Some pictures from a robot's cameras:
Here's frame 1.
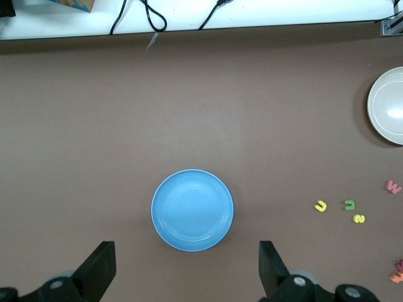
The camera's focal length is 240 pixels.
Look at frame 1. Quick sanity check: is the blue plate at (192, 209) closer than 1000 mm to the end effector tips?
Yep.
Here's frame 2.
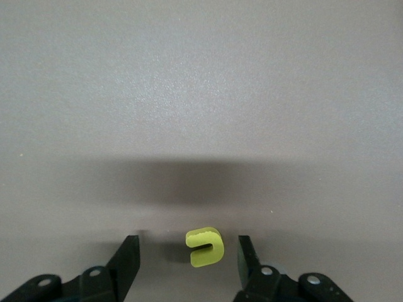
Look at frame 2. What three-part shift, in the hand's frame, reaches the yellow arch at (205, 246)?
Right: 12 mm, down: 2 mm and forward: 3 mm.
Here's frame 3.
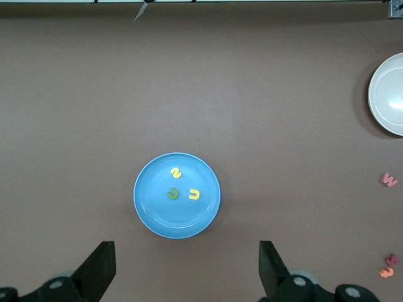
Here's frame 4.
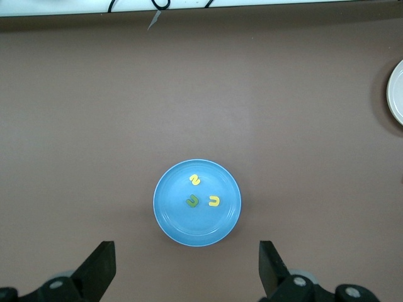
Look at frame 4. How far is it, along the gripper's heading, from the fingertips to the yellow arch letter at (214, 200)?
Around 394 mm.
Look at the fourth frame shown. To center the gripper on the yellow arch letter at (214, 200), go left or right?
Right.
